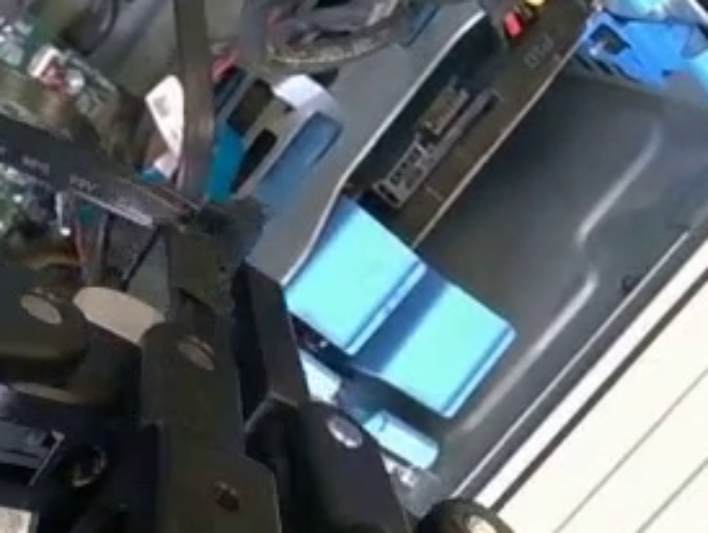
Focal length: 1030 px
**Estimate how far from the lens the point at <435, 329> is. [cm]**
I'd say 23.4 centimeters.

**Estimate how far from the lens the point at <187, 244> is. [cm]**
I'd say 14.9 centimeters.

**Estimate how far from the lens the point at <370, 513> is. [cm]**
I'd say 11.0 centimeters.

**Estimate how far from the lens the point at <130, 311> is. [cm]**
I'd say 12.6 centimeters.

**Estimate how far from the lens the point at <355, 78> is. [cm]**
I'd say 25.0 centimeters.

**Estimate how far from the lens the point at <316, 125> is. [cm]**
I'd say 25.3 centimeters.

